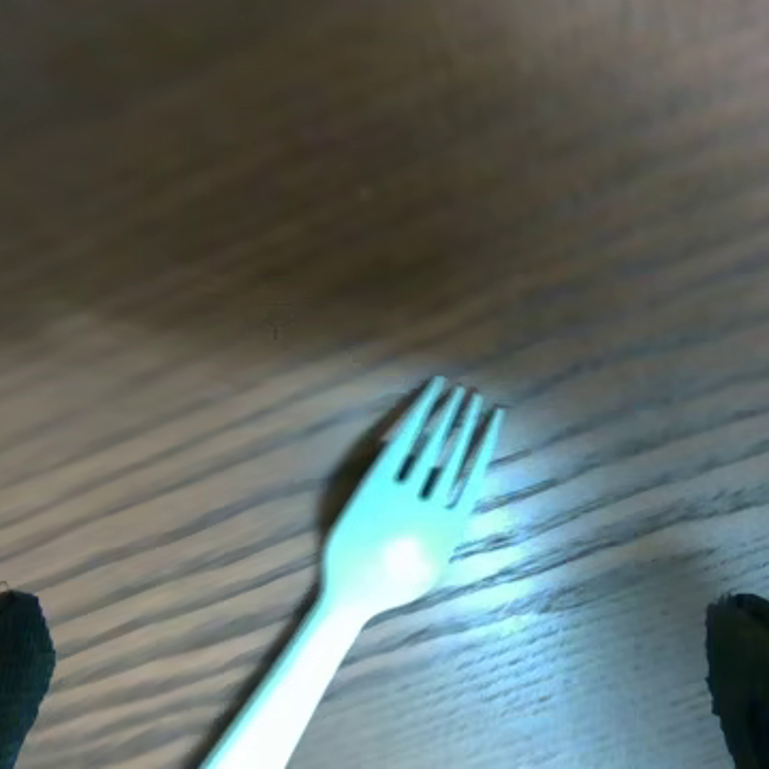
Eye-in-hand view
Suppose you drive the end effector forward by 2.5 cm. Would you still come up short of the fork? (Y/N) Y.
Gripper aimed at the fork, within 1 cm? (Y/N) N.
